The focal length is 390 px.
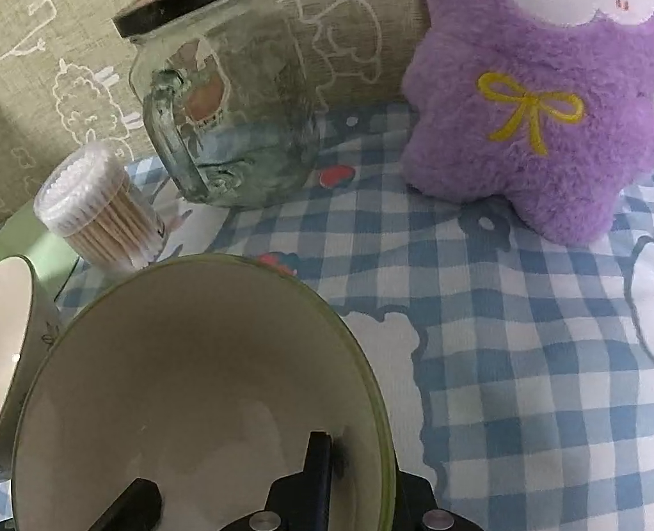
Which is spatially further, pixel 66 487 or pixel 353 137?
pixel 353 137

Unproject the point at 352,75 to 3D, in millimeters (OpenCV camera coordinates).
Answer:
(16, -136, 257)

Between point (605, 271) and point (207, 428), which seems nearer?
point (207, 428)

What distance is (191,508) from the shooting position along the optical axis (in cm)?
12.3

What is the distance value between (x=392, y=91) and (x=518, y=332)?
0.193 metres

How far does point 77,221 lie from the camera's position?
0.186m

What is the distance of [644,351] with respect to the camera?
0.132m

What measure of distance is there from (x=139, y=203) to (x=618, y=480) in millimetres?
282

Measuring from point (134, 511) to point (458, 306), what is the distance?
15.6 centimetres

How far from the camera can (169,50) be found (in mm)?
150

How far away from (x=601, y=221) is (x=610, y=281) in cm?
3.1

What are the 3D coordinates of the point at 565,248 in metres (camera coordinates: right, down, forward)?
(0.121, -0.014, 0.177)

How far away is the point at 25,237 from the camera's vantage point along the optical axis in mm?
270

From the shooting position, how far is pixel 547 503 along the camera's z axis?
0.108 meters

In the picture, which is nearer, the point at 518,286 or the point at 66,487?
the point at 66,487

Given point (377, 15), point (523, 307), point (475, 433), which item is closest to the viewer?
point (475, 433)

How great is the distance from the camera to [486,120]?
15.4 cm

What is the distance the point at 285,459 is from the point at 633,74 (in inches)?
8.31

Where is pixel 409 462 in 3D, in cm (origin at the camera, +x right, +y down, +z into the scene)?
(3.2, 7.5, 13.5)

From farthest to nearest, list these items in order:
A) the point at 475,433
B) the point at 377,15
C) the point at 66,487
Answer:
the point at 377,15
the point at 475,433
the point at 66,487

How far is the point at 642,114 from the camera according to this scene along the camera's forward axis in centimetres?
12.5

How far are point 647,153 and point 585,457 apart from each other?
141 millimetres

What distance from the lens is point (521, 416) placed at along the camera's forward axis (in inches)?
5.11
